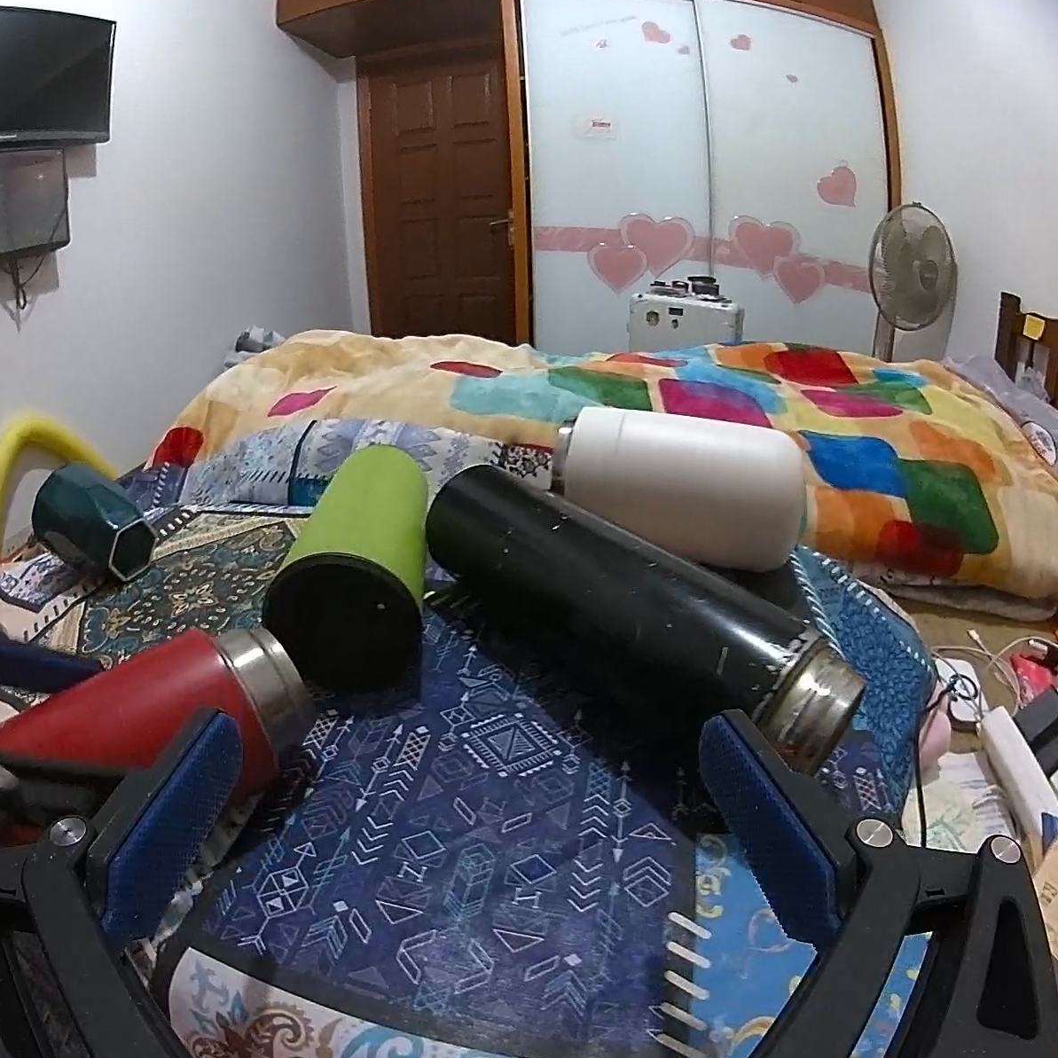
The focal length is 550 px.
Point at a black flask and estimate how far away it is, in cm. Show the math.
Pixel: (626, 607)
Edge pixels: (602, 694), (670, 554)
Size in pixels = sqrt((670 - 602)^2 + (694 - 554)^2) = 156 px
True size: about 5.6 cm
Depth = focal length * true size / size in pixels = 550 * 5.6 / 156 = 19.7 cm
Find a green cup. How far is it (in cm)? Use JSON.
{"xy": [351, 562], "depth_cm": 19.8}
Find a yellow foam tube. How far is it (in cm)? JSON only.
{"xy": [7, 451], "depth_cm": 93.9}
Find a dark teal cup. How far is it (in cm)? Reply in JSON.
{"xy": [90, 522], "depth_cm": 29.6}
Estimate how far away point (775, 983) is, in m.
0.102
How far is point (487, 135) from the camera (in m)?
2.090
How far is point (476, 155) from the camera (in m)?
2.164
